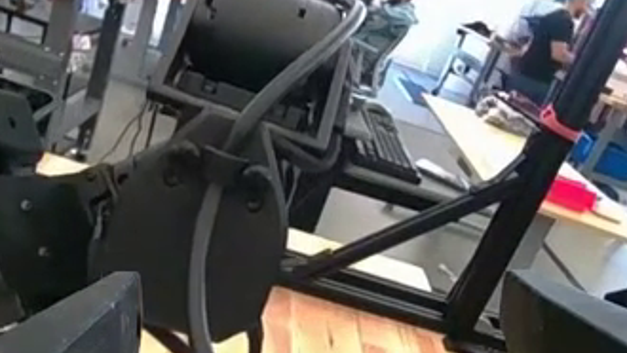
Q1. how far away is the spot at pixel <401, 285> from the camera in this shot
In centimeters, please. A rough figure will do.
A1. That's 89 centimeters.

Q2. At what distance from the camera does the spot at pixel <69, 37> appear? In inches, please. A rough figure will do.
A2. About 82 inches.

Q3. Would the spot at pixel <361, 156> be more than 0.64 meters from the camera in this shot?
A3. Yes.

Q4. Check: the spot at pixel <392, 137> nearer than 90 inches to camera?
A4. Yes.

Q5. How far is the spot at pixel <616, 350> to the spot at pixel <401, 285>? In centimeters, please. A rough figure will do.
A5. It's about 83 centimeters.

